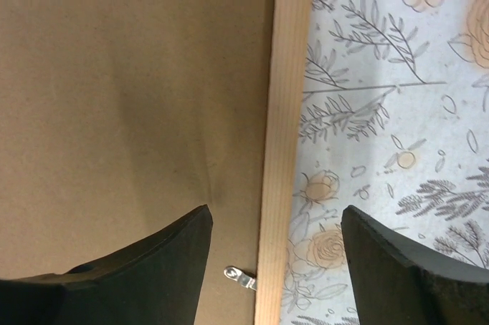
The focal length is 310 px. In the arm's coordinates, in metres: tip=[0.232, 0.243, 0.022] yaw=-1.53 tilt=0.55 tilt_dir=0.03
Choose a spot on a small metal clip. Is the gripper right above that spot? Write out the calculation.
Small metal clip: pixel (233, 273)
Where the gripper would land: (275, 198)
Error right in the image ~ -0.025 m
Error up in the image ~ -0.049 m
Image right, in the arm's axes = (cos(yaw), sin(yaw)) = (cos(-1.53), sin(-1.53)) = (0.041, -0.999)
Image up, in the arm's axes = (-sin(yaw), cos(yaw)) = (0.999, 0.041)
Move = error right * image right + error up * image up = -0.025 * (0.041, -0.999) + (-0.049) * (0.999, 0.041) = (-0.050, 0.023) m
New position = tip + move = (0.232, 0.243) + (-0.050, 0.023) = (0.182, 0.266) m
Distance to move = sqrt((-0.050)**2 + 0.023**2) = 0.055 m
Lined up (within 0.02 m)? 0.055 >= 0.02, so no
